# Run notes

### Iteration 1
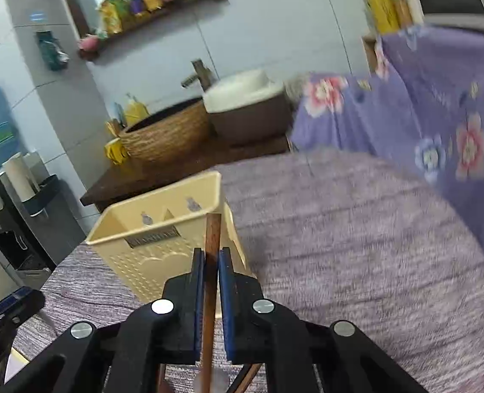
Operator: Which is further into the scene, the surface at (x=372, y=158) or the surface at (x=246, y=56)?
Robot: The surface at (x=246, y=56).
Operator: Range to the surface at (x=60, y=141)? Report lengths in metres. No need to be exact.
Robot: 0.84 m.
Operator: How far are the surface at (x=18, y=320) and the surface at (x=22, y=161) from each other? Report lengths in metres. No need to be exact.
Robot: 0.85 m.

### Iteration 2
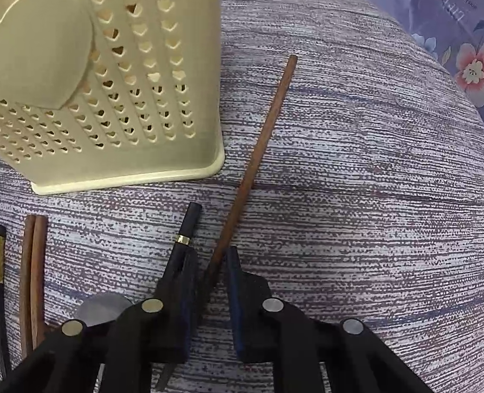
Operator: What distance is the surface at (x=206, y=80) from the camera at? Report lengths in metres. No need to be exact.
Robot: 0.09 m.
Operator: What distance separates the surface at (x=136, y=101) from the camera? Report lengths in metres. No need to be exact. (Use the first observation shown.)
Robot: 1.11 m.
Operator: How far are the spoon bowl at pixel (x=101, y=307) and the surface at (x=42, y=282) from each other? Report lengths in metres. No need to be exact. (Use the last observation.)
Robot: 0.04 m.

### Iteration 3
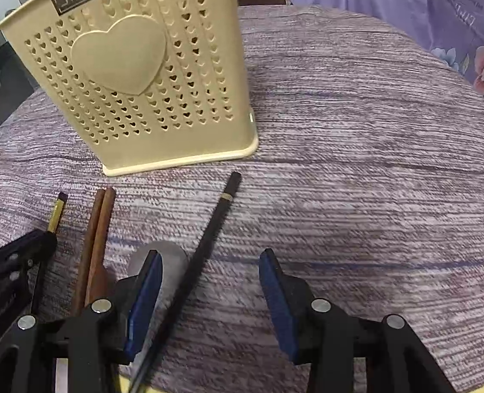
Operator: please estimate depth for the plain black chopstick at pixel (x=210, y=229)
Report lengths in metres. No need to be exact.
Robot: 0.16 m.
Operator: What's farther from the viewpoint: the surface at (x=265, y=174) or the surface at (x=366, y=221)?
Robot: The surface at (x=265, y=174).
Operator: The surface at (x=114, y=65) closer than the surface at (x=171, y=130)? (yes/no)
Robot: Yes.

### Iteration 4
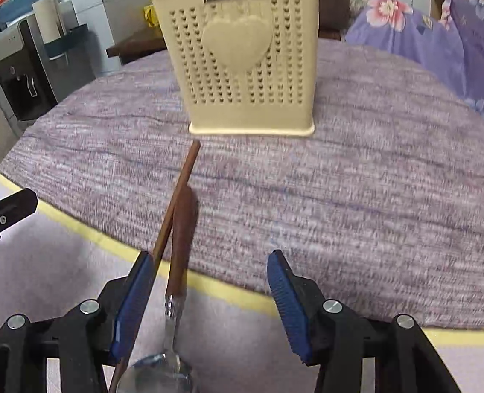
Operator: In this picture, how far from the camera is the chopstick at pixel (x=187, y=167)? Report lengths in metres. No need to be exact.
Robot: 0.23 m.
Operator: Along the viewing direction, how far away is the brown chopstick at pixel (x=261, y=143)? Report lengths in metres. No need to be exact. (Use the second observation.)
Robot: 0.16 m.
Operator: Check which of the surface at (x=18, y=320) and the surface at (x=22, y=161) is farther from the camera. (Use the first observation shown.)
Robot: The surface at (x=22, y=161).
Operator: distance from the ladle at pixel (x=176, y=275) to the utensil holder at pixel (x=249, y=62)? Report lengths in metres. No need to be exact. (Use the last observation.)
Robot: 0.18 m.
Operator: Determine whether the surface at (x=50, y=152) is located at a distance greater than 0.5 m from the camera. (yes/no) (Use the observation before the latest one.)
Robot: No.
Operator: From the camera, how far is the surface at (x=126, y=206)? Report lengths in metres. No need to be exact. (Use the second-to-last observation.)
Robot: 0.18 m.
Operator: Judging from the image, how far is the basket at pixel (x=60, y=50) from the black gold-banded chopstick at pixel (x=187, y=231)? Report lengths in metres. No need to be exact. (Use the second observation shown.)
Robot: 0.10 m.
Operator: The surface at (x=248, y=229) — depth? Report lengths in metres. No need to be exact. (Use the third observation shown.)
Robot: 0.16 m.
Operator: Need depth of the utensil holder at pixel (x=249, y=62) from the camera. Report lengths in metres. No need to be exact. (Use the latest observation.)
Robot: 0.21 m.
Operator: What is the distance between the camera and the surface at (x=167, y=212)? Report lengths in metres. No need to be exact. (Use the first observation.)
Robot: 0.29 m.
